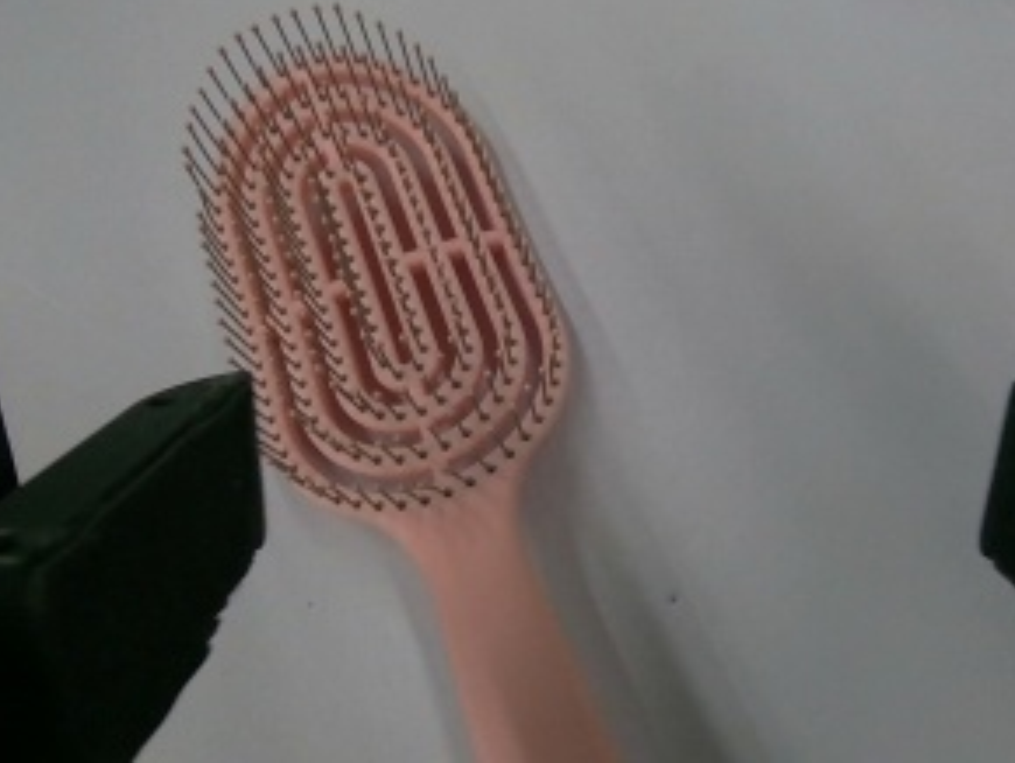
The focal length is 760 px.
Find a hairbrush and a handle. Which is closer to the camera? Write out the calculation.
Hairbrush: at (393, 327), depth ≈ 16.9 cm
Handle: at (516, 677), depth ≈ 13.7 cm
Depths: 13.7 < 16.9
Answer: handle
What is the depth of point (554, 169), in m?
0.197
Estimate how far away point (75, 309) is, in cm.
19.2
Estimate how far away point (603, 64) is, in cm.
20.9
